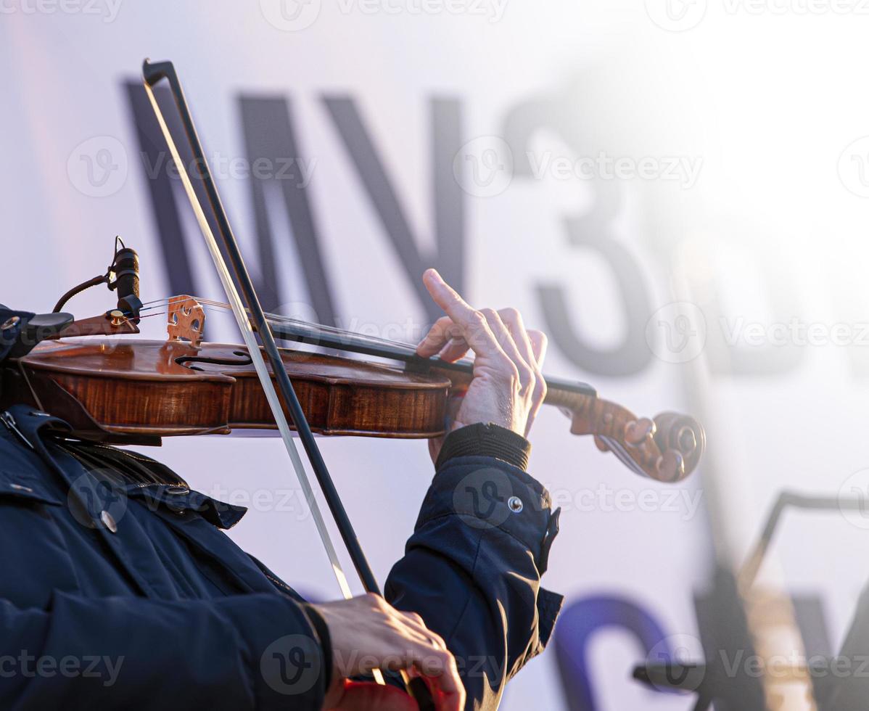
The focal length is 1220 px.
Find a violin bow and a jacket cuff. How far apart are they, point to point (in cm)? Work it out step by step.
Violin bow: at (262, 325), depth ≈ 100.0 cm
Jacket cuff: at (486, 445), depth ≈ 105.7 cm
Gap in the image plane ≈ 21.2 cm
Depth gap = 105.7 - 100.0 = 5.7 cm
Straight-line distance = sqrt(gap in the image plane^2 + depth gap^2) = sqrt(21.2^2 + 5.7^2) = 22.0 cm
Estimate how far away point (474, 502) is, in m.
0.998
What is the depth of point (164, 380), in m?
1.055
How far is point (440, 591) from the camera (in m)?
0.961
